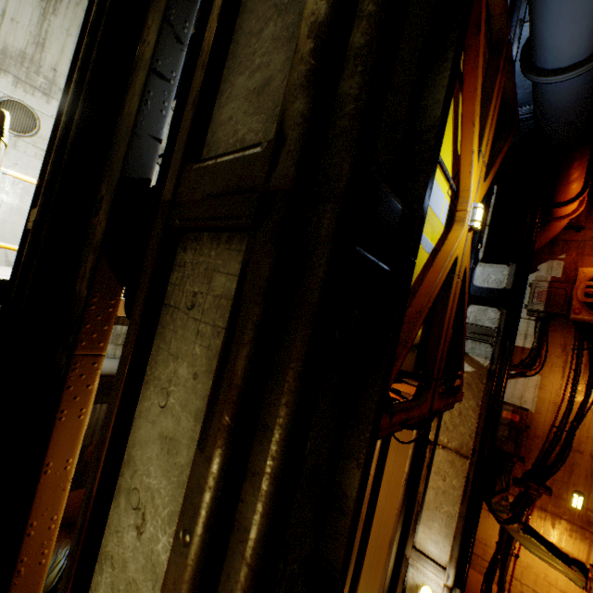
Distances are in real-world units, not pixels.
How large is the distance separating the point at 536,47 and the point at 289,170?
10.1 feet

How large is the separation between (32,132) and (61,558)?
10883 mm

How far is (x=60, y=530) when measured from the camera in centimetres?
803

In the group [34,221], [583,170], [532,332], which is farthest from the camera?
[532,332]

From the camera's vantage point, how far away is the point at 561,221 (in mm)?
4781

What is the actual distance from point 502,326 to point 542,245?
110 inches

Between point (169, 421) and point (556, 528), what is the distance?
7.08 meters

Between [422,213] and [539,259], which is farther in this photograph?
[539,259]

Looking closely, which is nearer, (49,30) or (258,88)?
(258,88)

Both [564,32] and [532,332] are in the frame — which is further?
[532,332]

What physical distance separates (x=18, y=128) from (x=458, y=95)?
366 inches

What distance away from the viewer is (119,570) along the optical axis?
824mm

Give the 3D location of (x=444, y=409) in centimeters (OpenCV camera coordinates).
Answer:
(148, 113, 298)

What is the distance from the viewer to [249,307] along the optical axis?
595 millimetres

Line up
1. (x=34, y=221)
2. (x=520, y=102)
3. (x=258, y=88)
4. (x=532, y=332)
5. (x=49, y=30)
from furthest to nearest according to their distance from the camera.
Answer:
1. (x=49, y=30)
2. (x=532, y=332)
3. (x=520, y=102)
4. (x=34, y=221)
5. (x=258, y=88)

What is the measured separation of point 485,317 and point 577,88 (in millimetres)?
2435

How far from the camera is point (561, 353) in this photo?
17.2ft

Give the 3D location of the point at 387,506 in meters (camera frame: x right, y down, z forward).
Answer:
(1.26, 2.90, 4.10)

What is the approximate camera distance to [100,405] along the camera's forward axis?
9102 millimetres

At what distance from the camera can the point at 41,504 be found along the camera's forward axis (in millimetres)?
2426

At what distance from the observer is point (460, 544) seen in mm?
3539

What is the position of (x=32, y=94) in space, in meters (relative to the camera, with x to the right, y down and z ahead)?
(-6.24, -4.80, 7.02)

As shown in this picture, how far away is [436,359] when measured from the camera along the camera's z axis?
7.55 feet
